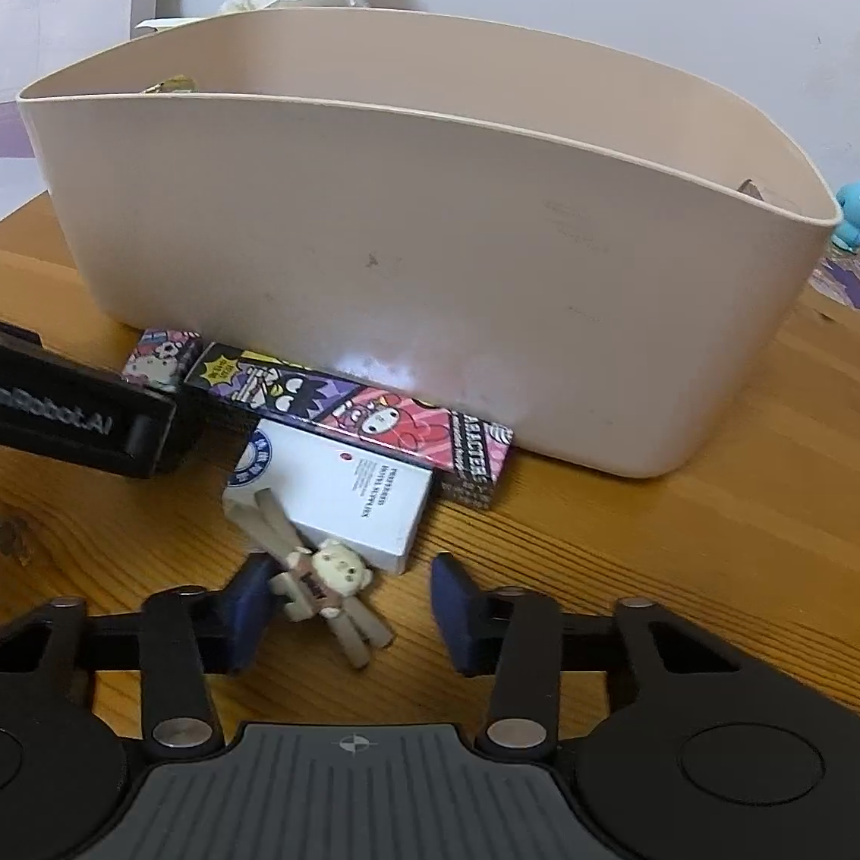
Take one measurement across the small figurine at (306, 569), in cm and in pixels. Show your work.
Real size ≈ 6.2 cm
Endpoints: (239, 502), (384, 648)
Size in pixels = sqrt((384 - 239)^2 + (648 - 502)^2) = 206 px
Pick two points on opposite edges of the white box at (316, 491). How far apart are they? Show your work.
Real size ≈ 6.0 cm
Endpoints: (236, 467), (417, 523)
Size in pixels = sqrt((417 - 236)^2 + (523 - 467)^2) = 189 px
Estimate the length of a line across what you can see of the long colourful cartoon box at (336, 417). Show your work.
Real size ≈ 11.3 cm
Endpoints: (190, 370), (501, 470)
Size in pixels = sqrt((501 - 190)^2 + (470 - 370)^2) = 327 px
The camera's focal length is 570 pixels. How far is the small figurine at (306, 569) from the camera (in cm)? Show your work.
Distance = focal length * real size / size in pixels = 570 * 6.2 / 206 = 17.2 cm
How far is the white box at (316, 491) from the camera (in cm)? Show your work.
Distance = focal length * real size / size in pixels = 570 * 6.0 / 189 = 18.1 cm
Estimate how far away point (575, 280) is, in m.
0.13
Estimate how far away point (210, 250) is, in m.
0.17
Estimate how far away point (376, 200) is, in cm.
13.5
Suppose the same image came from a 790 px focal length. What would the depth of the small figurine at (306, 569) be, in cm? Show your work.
Distance = focal length * real size / size in pixels = 790 * 6.2 / 206 = 23.8 cm
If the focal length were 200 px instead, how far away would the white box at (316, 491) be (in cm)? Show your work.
Distance = focal length * real size / size in pixels = 200 * 6.0 / 189 = 6.3 cm
